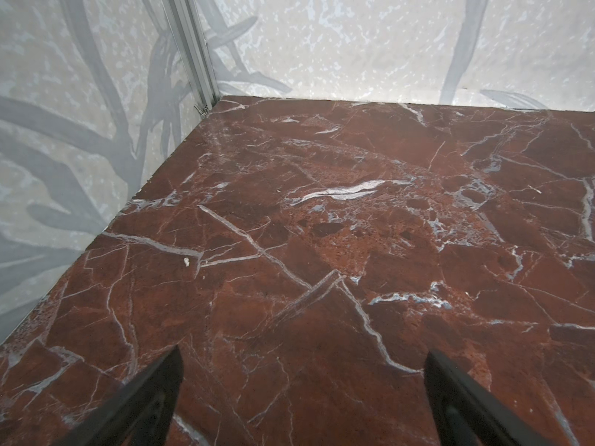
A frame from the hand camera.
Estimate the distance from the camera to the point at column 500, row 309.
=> Approximately 6.6 in.
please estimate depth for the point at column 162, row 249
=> Roughly 8.8 in.
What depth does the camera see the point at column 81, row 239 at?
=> The point at column 81, row 239 sits about 11.2 in away.
